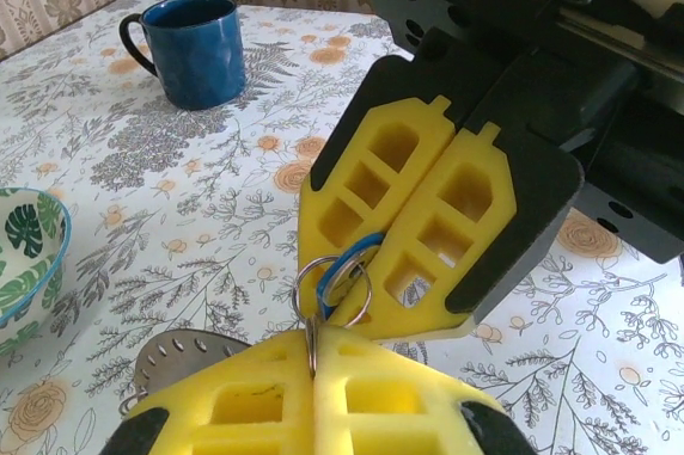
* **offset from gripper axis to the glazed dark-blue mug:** left: 0.101 meters, up: 0.015 meters
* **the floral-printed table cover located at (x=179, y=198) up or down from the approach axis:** down
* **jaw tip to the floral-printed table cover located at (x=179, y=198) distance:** 0.282 meters
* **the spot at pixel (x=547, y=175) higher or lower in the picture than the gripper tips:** higher
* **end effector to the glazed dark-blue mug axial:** 0.343 meters
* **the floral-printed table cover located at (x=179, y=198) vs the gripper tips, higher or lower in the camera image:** higher
